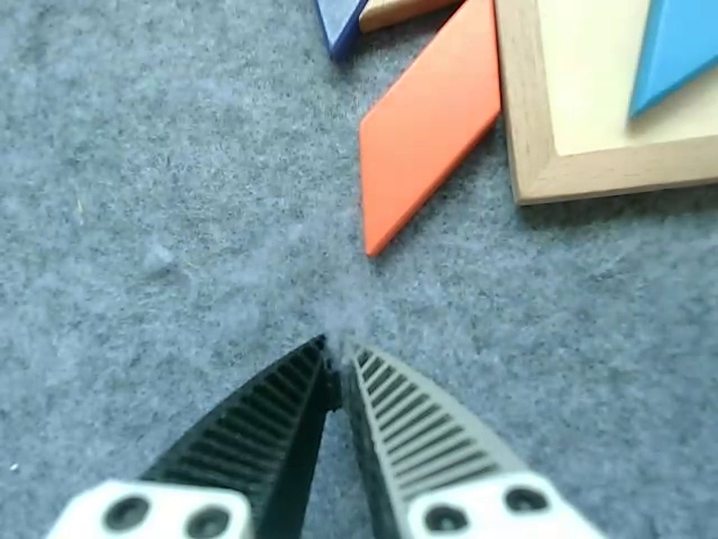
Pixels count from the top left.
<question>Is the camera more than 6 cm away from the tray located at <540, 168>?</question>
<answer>Yes.</answer>
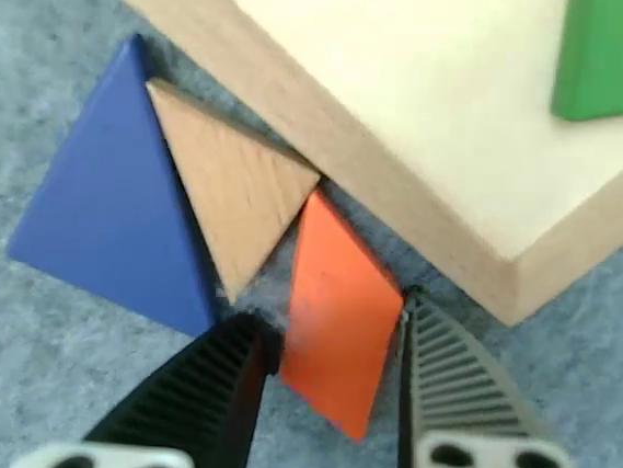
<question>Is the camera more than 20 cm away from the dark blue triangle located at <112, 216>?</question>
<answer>No.</answer>
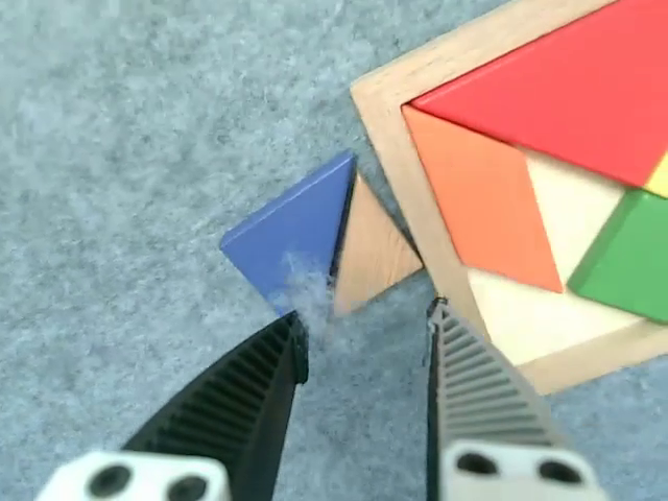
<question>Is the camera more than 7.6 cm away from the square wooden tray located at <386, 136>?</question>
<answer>Yes.</answer>
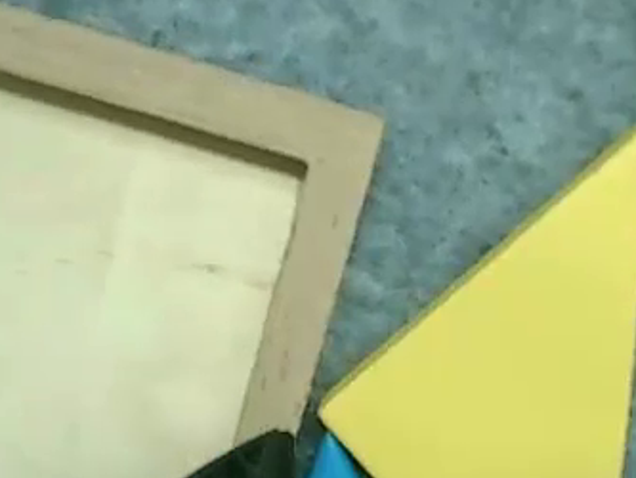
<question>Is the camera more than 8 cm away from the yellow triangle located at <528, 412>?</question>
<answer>Yes.</answer>
